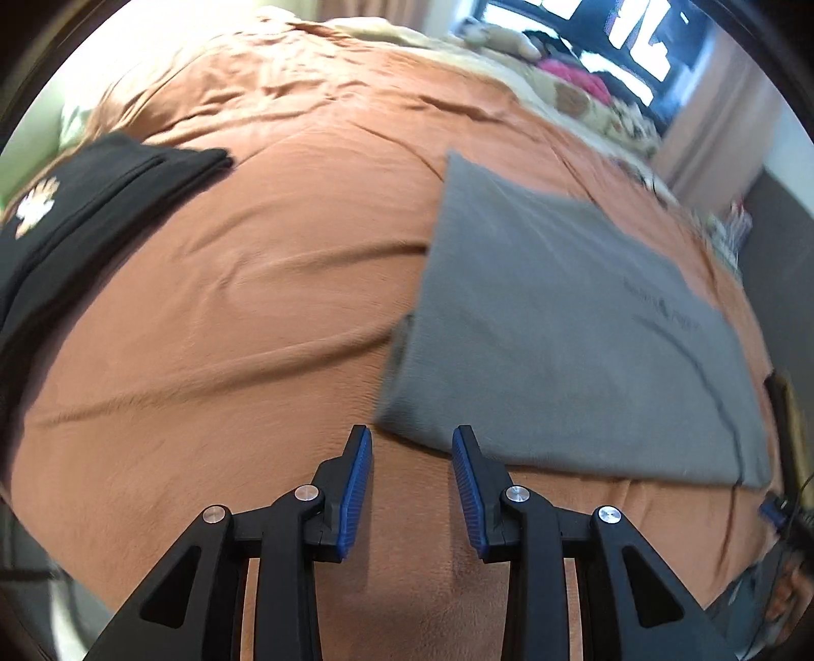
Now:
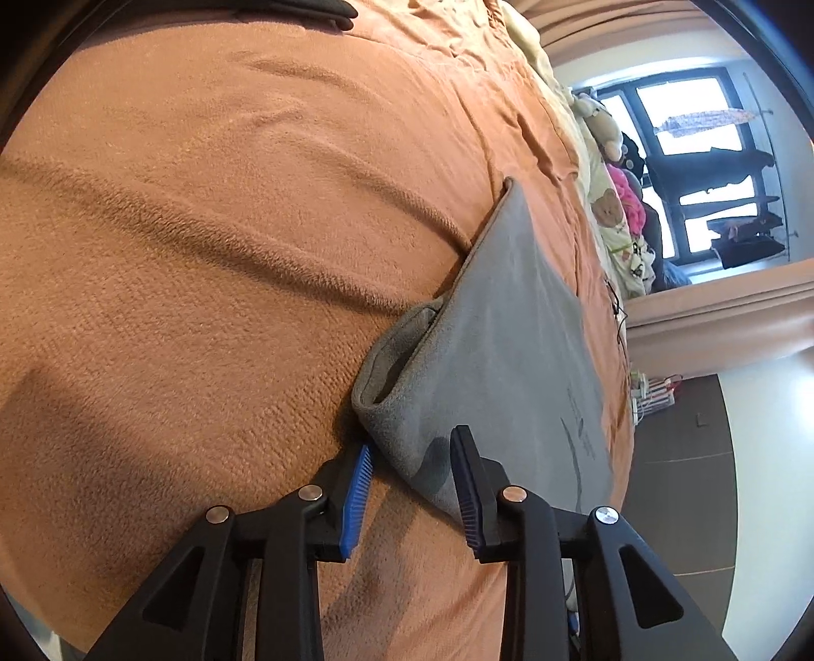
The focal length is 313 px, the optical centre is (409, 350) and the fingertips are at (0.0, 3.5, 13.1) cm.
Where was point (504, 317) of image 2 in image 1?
[494, 273]
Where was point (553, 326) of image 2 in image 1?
[572, 242]
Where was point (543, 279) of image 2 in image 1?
[535, 210]
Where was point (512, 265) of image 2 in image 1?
[484, 224]
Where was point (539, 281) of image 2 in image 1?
[531, 215]
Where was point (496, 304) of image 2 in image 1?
[478, 270]
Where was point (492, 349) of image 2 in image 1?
[490, 311]
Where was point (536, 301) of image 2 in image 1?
[535, 234]
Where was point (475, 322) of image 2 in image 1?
[456, 300]
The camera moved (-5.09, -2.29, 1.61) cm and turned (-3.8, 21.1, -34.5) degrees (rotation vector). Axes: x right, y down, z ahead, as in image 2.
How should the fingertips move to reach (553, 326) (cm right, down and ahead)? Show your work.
Match in image 1: (572, 242)
Lens distortion: too large to triangulate
Depth ≈ 30.3 cm
Right of the camera ≈ 15.0 cm
Down from the camera ≈ -2.5 cm
From the fingertips = (right, down, depth) − fingertips = (15.0, -2.5, 30.3) − (0.0, 3.5, 13.1) = (15.0, -6.0, 17.2) cm
If I closed now, would that point be between the fingertips? no
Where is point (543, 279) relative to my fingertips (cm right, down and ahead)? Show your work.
Match in image 1: (535, 210)
Lens distortion: too large to triangulate
Depth ≈ 30.5 cm
Right of the camera ≈ 14.1 cm
Down from the camera ≈ -7.6 cm
From the fingertips = (right, down, depth) − fingertips = (14.1, -7.6, 30.5) − (0.0, 3.5, 13.1) = (14.1, -11.1, 17.4) cm
If I closed now, would that point be between the fingertips? no
